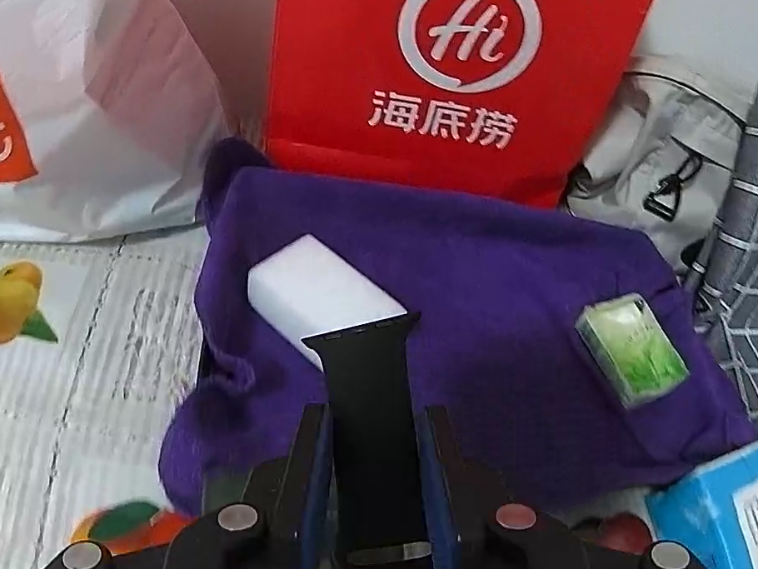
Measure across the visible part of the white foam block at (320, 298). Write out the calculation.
True size ≈ 5.6 cm
Endpoints: (285, 338), (351, 266)
Size in the image = √((351 − 285)² + (338 − 266)²) = 98 px
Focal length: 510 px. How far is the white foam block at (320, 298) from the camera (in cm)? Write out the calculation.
Depth = focal length × true size ÷ size in the image = 510 × 5.6 ÷ 98 = 29.1 cm
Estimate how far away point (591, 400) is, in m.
0.31
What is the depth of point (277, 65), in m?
0.29
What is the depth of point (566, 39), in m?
0.27
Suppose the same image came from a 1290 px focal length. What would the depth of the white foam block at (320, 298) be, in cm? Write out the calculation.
Depth = focal length × true size ÷ size in the image = 1290 × 5.6 ÷ 98 = 73.7 cm
